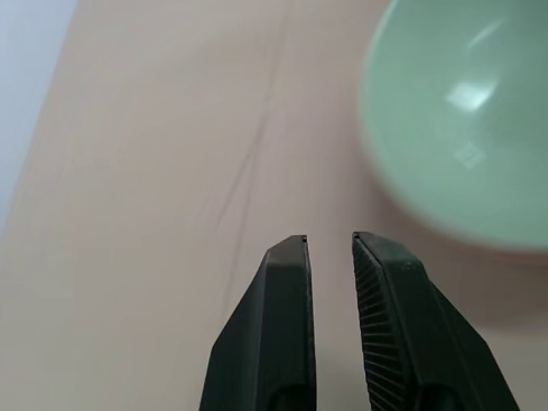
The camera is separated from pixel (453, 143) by 7.5 in.
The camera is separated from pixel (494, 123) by 7.4 in.
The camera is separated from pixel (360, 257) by 3.6 in.
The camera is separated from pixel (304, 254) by 3.2 in.
